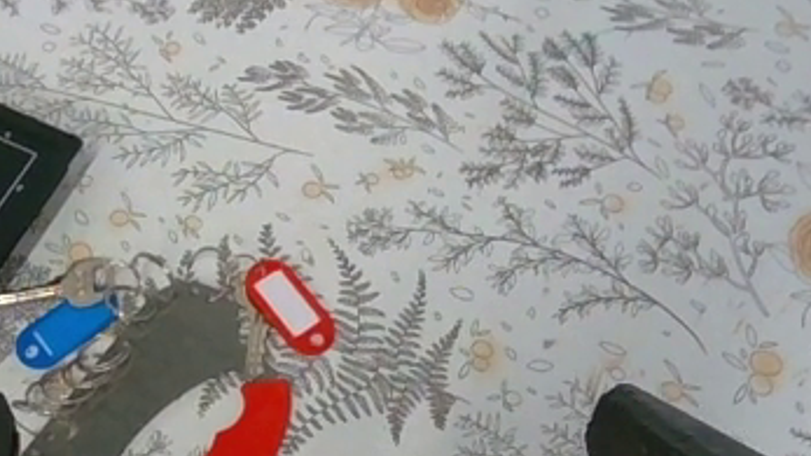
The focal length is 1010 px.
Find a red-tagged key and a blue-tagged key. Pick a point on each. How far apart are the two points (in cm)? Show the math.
Red-tagged key: at (286, 305), depth: about 43.5 cm
Blue-tagged key: at (73, 323), depth: about 43.5 cm
Difference across the image: about 9.2 cm
Depth difference = 43.5 - 43.5 = 0.0 cm
Straight-line distance = sqrt(difference across the image^2 + depth difference^2) = sqrt(9.2^2 + 0.0^2) = 9.2 cm
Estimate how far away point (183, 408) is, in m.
0.420
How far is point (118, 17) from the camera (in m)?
0.509
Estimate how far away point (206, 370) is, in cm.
42.6
